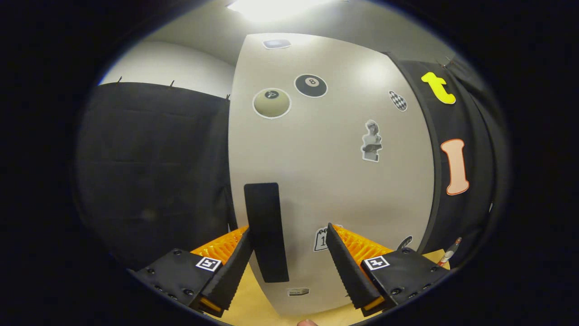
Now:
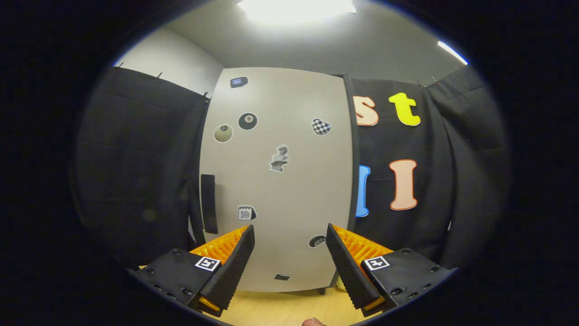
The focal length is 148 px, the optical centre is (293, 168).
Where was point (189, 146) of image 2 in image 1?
[219, 151]
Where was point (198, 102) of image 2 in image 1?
[221, 104]
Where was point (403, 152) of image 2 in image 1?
[450, 131]
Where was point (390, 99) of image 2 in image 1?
[423, 79]
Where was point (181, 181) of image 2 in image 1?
[216, 190]
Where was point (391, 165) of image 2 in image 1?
[443, 146]
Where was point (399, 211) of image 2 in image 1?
[453, 196]
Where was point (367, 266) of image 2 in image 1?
on the gripper
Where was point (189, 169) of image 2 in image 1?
[224, 175]
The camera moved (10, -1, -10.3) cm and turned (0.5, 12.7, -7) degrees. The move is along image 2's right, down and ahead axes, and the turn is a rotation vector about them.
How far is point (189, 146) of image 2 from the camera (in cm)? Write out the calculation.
In image 1: (219, 151)
Lens distortion: too large to triangulate
Depth ~ 100.6 cm
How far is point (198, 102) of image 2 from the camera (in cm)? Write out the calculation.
In image 1: (221, 104)
Lens distortion: too large to triangulate
Depth ~ 101.9 cm
